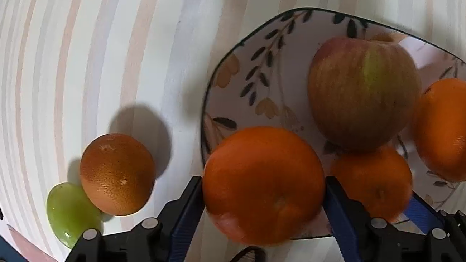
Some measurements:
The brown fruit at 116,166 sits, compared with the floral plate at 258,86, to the left in the photo.
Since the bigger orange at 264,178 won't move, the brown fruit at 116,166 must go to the right in the image to meet it.
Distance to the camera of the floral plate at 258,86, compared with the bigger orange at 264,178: farther.
